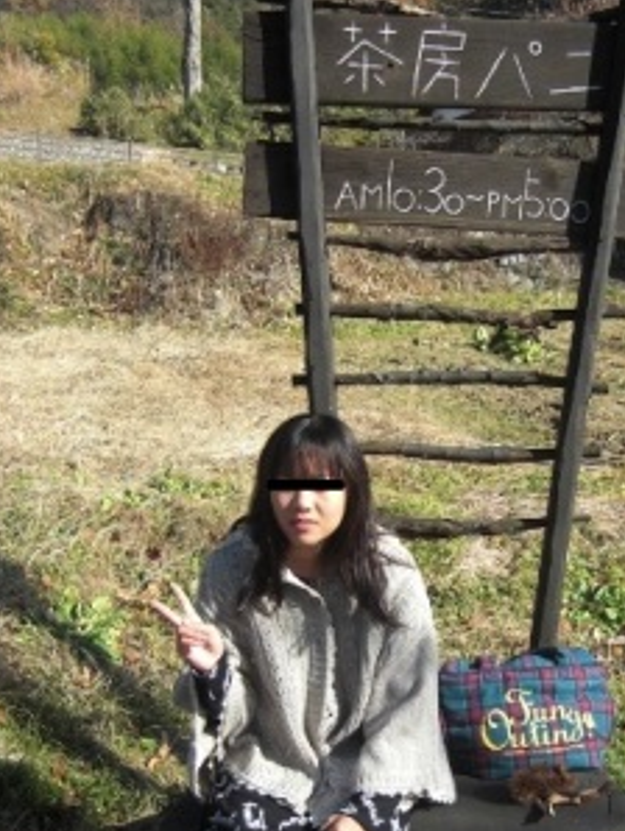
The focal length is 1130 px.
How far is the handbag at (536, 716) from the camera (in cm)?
226.2
